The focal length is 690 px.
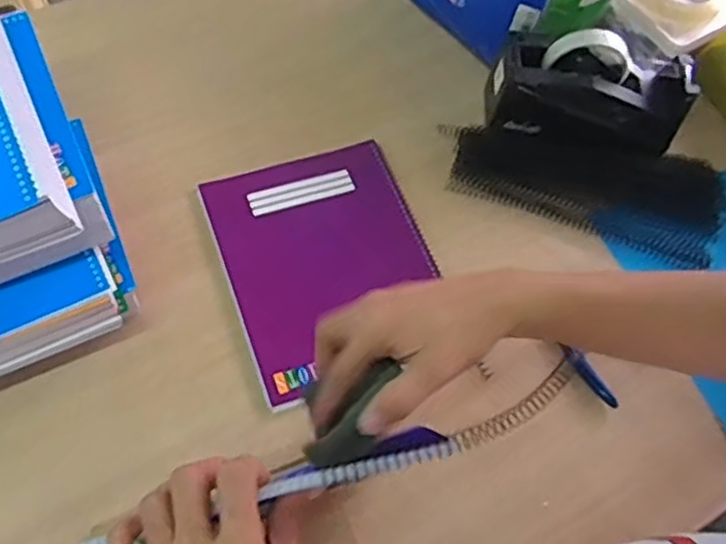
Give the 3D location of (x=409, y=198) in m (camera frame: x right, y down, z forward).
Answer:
(0.052, -0.084, 0.787)

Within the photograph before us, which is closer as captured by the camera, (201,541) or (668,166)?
(201,541)

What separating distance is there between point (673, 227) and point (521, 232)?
17.2 cm

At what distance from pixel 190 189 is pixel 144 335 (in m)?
0.176

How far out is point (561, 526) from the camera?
630 mm

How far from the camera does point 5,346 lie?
535mm

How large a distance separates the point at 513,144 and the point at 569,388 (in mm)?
295

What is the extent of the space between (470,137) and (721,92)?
318mm

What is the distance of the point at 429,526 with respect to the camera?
60.3 centimetres

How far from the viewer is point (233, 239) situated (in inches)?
28.47

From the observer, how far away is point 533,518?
2.057 feet

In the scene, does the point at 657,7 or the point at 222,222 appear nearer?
the point at 222,222

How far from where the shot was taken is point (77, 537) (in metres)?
0.571

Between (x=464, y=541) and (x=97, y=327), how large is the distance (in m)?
0.369

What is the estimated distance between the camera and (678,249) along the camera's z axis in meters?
0.783

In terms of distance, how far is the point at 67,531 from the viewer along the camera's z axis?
22.60 inches

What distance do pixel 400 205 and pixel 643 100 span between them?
0.992 ft

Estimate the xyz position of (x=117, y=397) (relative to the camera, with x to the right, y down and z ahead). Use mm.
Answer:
(-229, 116, 627)

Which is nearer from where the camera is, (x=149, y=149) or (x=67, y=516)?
(x=67, y=516)

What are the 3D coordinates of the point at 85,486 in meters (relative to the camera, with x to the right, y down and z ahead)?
(-0.245, 0.189, 0.592)

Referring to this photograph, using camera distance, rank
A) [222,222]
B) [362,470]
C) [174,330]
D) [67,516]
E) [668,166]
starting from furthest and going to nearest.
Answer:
[668,166] → [222,222] → [174,330] → [67,516] → [362,470]

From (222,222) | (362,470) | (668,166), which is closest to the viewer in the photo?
(362,470)

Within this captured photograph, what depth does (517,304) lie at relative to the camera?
0.441m
